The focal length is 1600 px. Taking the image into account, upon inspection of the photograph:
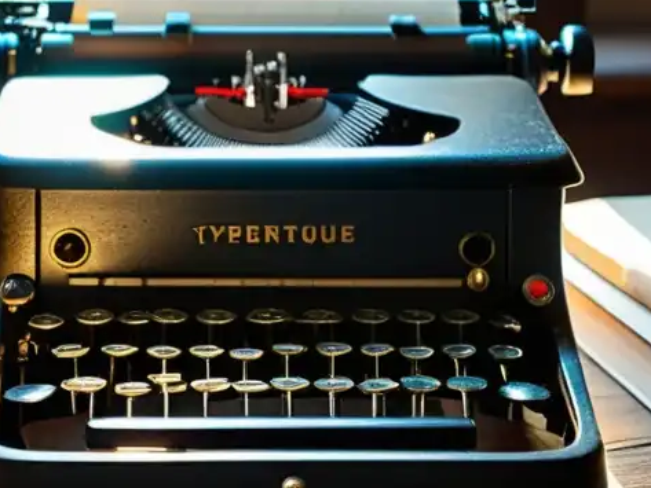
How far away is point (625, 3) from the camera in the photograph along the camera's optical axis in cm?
199

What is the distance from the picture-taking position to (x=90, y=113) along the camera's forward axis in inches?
39.5

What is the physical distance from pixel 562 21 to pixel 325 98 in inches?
29.5

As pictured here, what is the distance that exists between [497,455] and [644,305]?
293mm

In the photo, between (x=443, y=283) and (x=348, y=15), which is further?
(x=348, y=15)

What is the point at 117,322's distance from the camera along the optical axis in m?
0.94

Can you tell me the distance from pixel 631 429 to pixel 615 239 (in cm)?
24

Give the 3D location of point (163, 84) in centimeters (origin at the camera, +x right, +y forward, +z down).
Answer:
(-11, 108, -11)

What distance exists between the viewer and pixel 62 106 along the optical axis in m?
1.01

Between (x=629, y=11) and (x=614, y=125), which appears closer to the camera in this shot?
(x=614, y=125)

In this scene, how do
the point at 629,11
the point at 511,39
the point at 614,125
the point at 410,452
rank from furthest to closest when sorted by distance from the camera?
the point at 629,11 > the point at 614,125 > the point at 511,39 > the point at 410,452

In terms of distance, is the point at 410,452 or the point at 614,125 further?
the point at 614,125

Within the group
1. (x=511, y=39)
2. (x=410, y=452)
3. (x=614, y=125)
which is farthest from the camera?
(x=614, y=125)

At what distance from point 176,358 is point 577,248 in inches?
15.7

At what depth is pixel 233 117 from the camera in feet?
3.74

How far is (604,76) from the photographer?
5.18ft

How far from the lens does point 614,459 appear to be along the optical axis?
3.07 feet

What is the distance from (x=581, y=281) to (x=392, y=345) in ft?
0.94

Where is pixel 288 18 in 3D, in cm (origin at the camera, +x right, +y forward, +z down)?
(-3, 121, -17)

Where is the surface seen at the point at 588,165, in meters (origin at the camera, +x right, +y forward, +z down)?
(0.27, 1.65, -0.08)

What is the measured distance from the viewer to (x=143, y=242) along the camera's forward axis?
937mm

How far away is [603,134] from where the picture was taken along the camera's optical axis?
164 centimetres

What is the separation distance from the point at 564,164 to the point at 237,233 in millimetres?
196
